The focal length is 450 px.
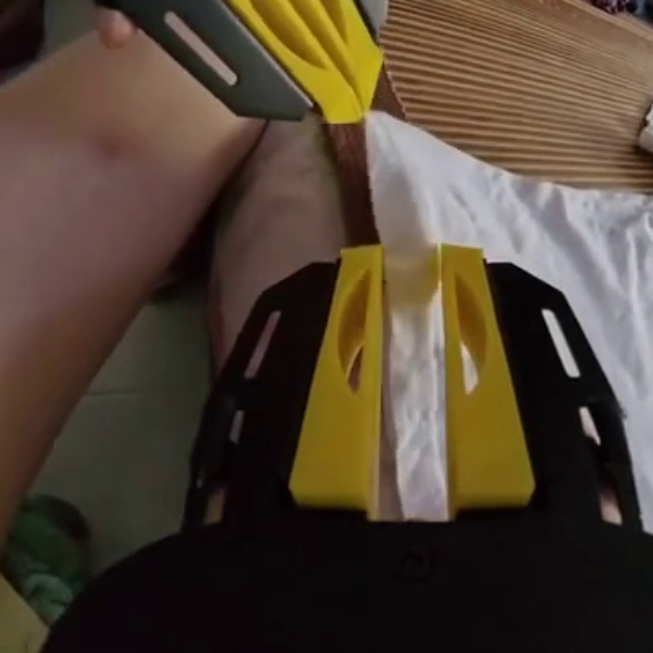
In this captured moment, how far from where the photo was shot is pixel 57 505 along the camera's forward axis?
0.677 metres

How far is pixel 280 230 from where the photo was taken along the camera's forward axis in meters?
0.335

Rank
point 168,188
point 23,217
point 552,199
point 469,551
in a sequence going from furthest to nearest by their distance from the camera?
point 552,199 > point 168,188 > point 23,217 > point 469,551

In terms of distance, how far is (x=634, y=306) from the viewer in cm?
36.5

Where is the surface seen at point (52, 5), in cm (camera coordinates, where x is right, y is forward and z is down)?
(-88.0, 102.6, -85.6)

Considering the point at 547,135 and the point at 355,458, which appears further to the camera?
the point at 547,135

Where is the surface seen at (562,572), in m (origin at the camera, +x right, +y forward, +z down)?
(0.026, 0.049, 0.032)

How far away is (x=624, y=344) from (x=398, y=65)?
0.331 m

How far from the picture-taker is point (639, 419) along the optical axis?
1.043 ft

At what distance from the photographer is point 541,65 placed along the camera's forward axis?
0.483 m

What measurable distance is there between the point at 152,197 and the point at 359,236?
139mm

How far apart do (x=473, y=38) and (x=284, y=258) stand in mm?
368

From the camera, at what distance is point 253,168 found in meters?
0.365

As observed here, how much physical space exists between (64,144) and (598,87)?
680mm

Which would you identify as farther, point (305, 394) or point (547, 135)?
point (547, 135)

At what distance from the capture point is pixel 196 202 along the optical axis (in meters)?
0.328

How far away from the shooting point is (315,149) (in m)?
0.329

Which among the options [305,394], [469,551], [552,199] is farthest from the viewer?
[552,199]

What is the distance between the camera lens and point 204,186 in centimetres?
32.7

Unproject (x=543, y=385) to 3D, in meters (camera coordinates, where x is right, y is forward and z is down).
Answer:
(0.037, 0.075, 0.012)

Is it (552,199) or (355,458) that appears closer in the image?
(355,458)

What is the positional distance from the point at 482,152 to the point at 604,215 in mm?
153

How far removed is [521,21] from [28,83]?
627 millimetres
